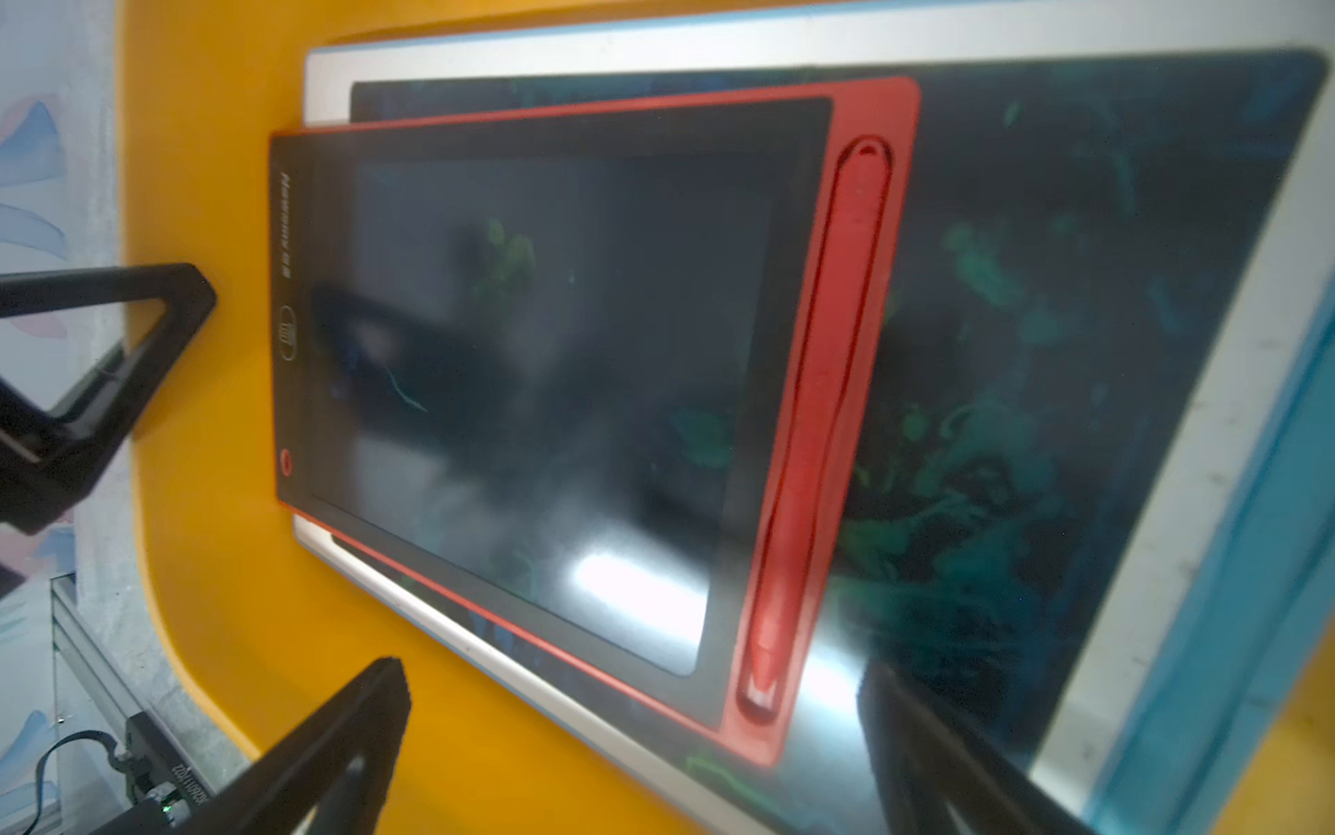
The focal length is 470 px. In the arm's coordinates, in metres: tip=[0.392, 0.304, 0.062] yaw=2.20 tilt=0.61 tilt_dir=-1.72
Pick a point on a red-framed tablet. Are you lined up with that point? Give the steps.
Red-framed tablet: pixel (581, 297)
Going straight down, the gripper lands at: (690, 627)
Offset right in the image ≈ -0.029 m
Offset up in the image ≈ 0.078 m
Image right, in the arm's axes = (cos(yaw), sin(yaw)) = (cos(2.20), sin(2.20)) = (-0.589, 0.808)
Image up, in the arm's axes = (-sin(yaw), cos(yaw)) = (-0.808, -0.589)
Move = offset right * image right + offset up * image up = -0.029 * (-0.589, 0.808) + 0.078 * (-0.808, -0.589) = (-0.046, -0.069) m
Goal = tip + move = (0.392, 0.304) + (-0.046, -0.069) = (0.346, 0.235) m
Distance to move = sqrt((-0.046)^2 + (-0.069)^2) = 0.083 m
Lined up (within 0.02 m)? 0.083 >= 0.02, so no
